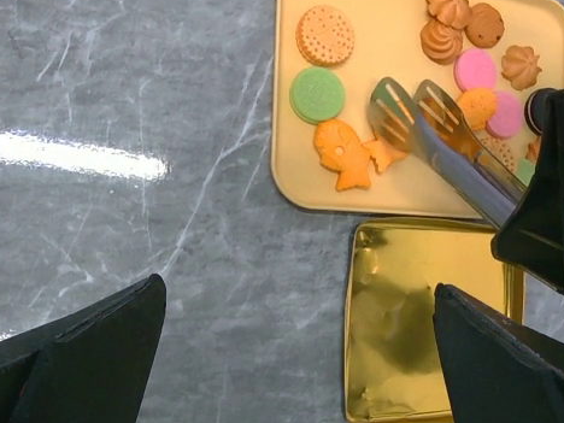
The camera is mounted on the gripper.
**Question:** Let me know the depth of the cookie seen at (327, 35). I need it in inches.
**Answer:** 14.8 inches.

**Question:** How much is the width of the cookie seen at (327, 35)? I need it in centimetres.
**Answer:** 4.9 centimetres.

